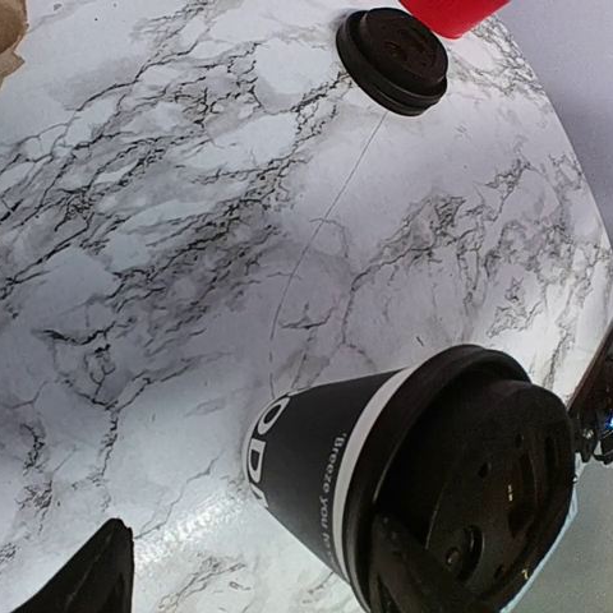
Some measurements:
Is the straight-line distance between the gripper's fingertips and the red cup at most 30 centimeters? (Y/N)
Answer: N
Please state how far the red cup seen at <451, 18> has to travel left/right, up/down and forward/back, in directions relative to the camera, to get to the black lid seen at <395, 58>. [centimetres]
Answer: 8.4 to the left, then 9.4 down, then 5.2 back
